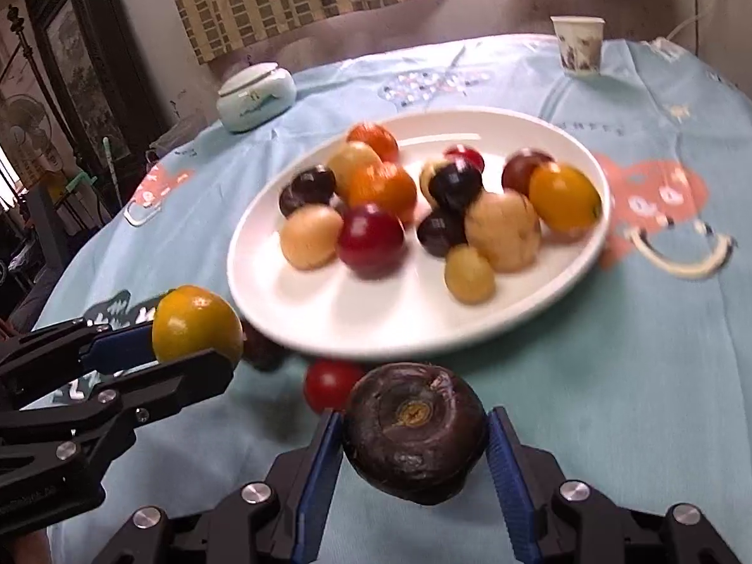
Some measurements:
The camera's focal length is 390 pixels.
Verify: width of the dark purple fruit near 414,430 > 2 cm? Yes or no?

yes

